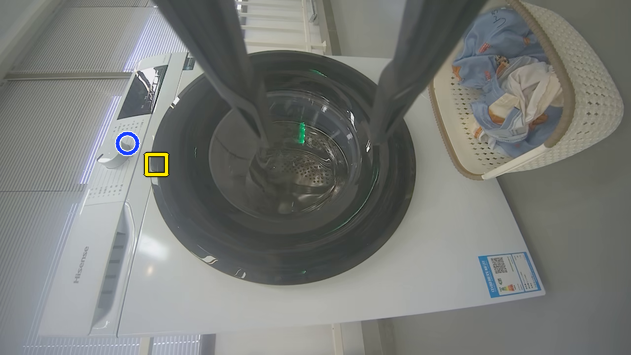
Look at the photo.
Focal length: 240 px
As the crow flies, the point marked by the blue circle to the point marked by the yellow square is 11.0 cm.
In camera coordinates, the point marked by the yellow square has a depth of 38.8 cm.
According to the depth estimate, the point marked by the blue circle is 43.8 cm from the camera.
